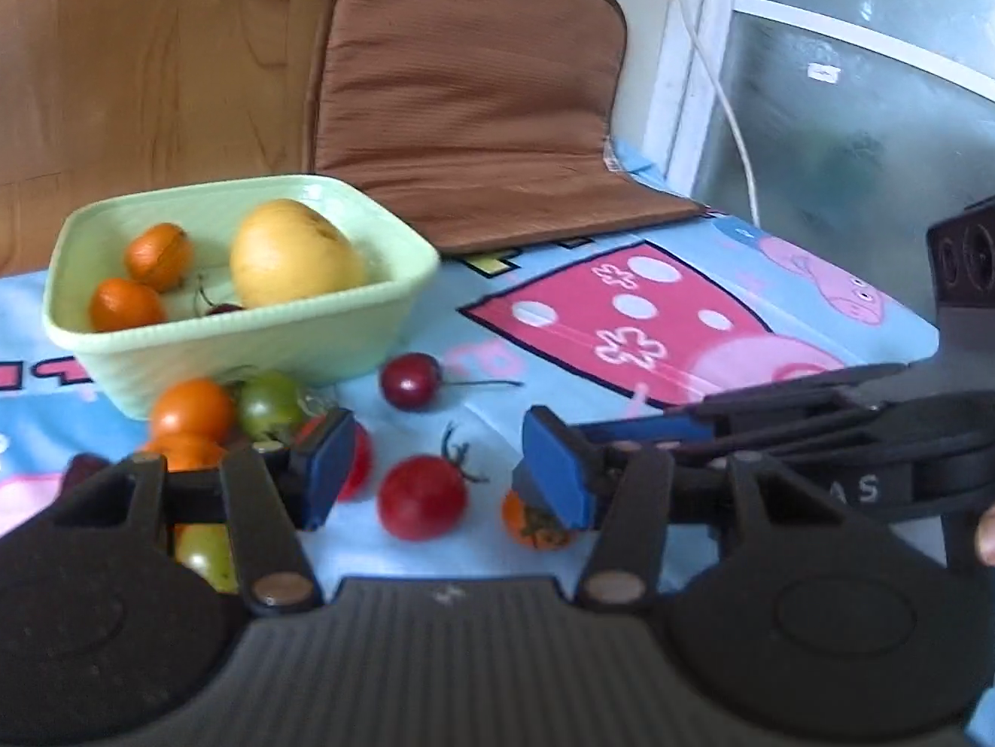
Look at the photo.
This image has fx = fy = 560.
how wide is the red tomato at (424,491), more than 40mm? No
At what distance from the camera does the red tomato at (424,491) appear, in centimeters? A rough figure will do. Approximately 17cm
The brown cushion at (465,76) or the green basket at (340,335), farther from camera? The brown cushion
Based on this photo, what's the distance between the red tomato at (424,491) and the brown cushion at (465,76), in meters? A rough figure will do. Approximately 0.40m
